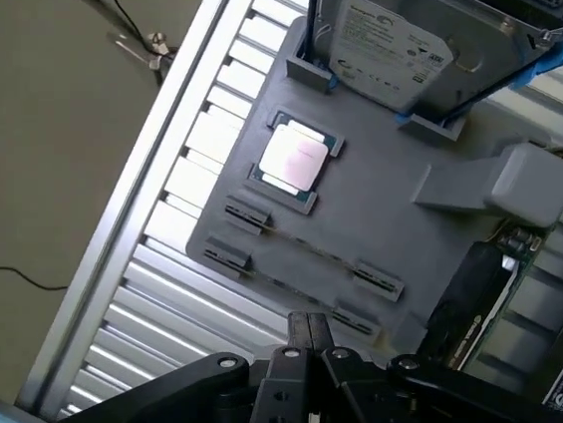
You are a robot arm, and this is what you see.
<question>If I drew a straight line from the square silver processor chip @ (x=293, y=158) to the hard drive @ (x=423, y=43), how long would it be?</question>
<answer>12.4 cm</answer>
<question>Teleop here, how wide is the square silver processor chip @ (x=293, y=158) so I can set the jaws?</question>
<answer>4.2 cm</answer>
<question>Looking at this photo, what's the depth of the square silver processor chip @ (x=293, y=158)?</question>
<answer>28.9 cm</answer>
